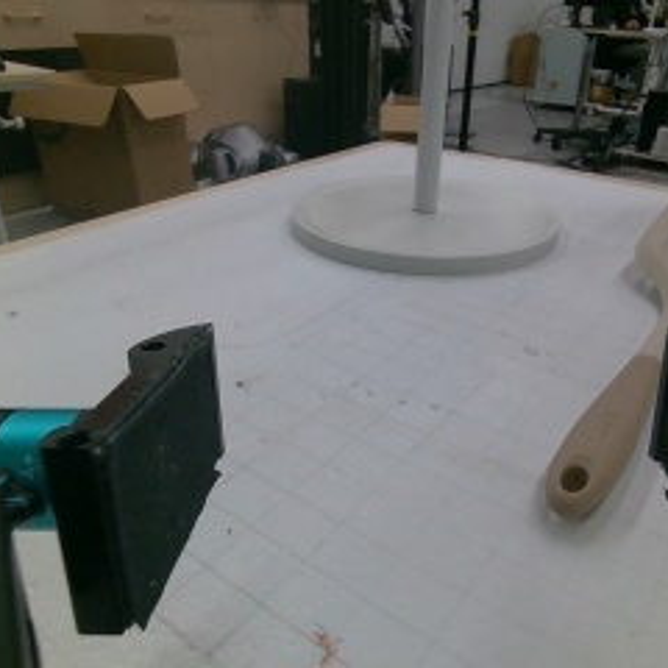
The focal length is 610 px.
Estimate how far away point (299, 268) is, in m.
0.40
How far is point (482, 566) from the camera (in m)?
0.19
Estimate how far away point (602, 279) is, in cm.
39.5
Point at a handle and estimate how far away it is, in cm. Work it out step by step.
Location: (585, 468)
Edge pixels: (580, 420), (630, 450)
Size in pixels = √((630 − 580)² + (450 − 420)²) = 58 px
Physical size ≈ 2.1 cm
Distance = focal length × physical size / size in pixels = 610 × 2.1 / 58 = 22.1 cm
